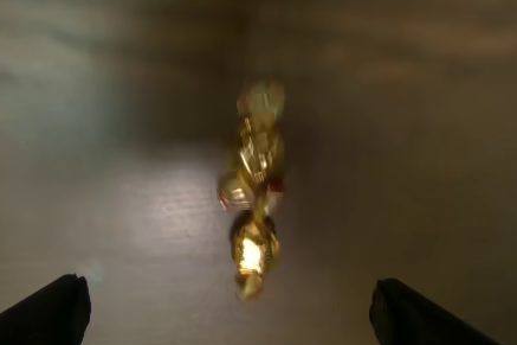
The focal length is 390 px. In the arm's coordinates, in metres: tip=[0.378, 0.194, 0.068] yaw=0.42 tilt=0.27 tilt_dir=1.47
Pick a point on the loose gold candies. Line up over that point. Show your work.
Loose gold candies: at (254, 198)
Spot straight below the gripper: (212, 178)
Offset right in the picture ≈ 0.019 m
Offset up in the picture ≈ -0.007 m
Picture right, in the arm's axes = (cos(yaw), sin(yaw)) = (cos(0.42), sin(0.42)) = (0.913, 0.408)
Picture up, in the arm's axes = (-sin(yaw), cos(yaw)) = (-0.408, 0.913)
Move = offset right × picture right + offset up × picture up = 0.019 × (0.913, 0.408) + (-0.007) × (-0.408, 0.913) = (0.020, 0.001) m
Goal = tip + move = (0.378, 0.194) + (0.020, 0.001) = (0.398, 0.195) m
Distance to move = √(0.020² + 0.001²) = 0.02002 m
Already lined up (within 0.02 m)? 0.02002 ≥ 0.02, so no
